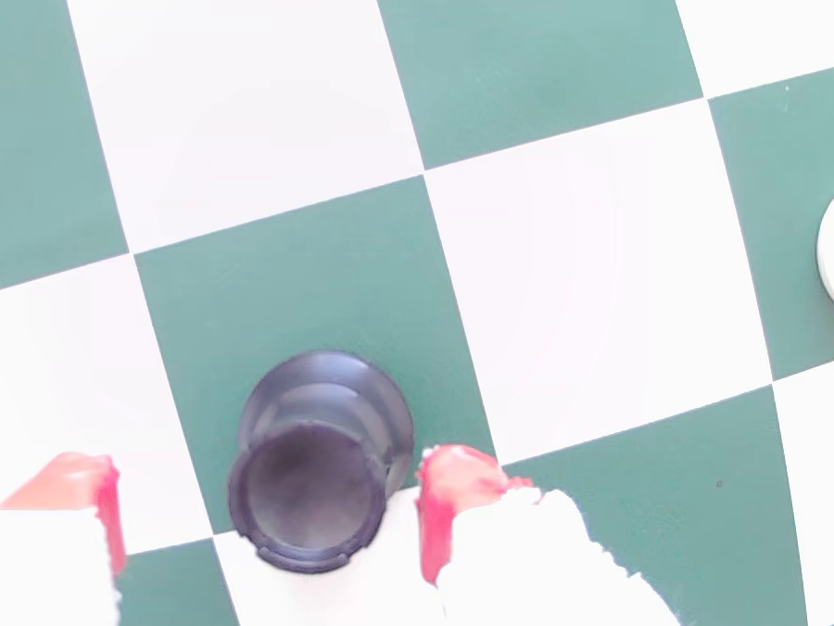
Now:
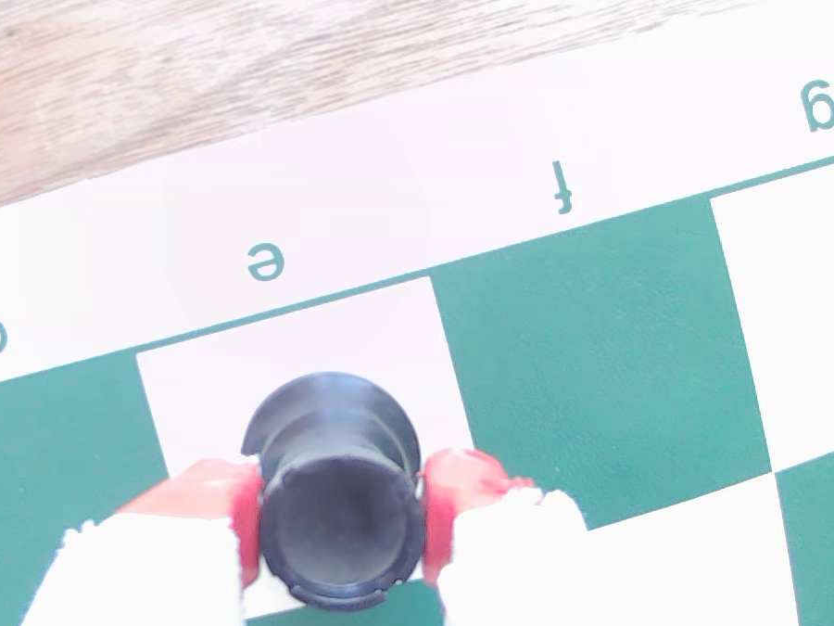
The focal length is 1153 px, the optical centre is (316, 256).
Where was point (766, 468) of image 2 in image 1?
[698, 94]
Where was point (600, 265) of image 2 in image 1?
out of view
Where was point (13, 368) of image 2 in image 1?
out of view
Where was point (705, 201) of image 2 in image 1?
out of view
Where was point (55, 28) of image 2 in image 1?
out of view
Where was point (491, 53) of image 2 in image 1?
out of view
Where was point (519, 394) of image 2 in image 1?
[436, 6]
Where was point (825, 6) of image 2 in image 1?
out of view
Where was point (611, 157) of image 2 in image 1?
out of view
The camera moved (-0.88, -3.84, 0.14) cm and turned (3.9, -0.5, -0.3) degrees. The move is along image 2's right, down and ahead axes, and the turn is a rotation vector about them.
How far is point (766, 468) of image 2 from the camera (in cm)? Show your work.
Match in image 1: (698, 94)
Lens distortion: too large to triangulate
Estimated depth ≈ 13.6 cm
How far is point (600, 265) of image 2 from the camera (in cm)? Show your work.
Match in image 1: out of view, so can't triangulate
Estimated depth ≈ 13.9 cm
